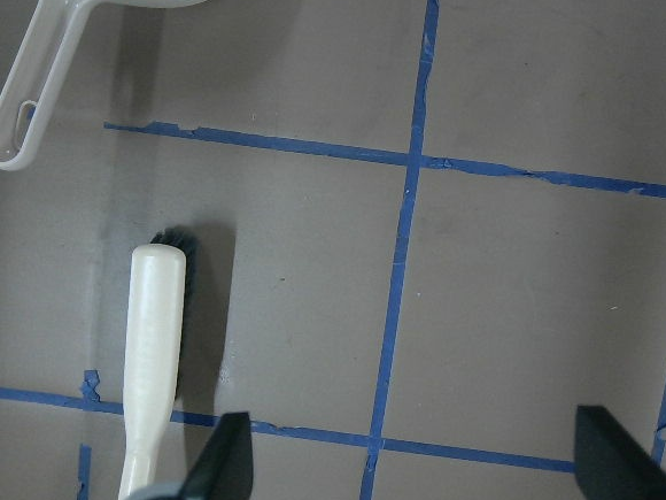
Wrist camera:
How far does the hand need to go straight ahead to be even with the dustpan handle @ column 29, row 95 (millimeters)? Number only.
212
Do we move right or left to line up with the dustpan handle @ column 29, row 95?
left
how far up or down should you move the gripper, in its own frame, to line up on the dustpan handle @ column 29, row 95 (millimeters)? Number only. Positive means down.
-124
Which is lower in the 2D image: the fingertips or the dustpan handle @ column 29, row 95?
the fingertips
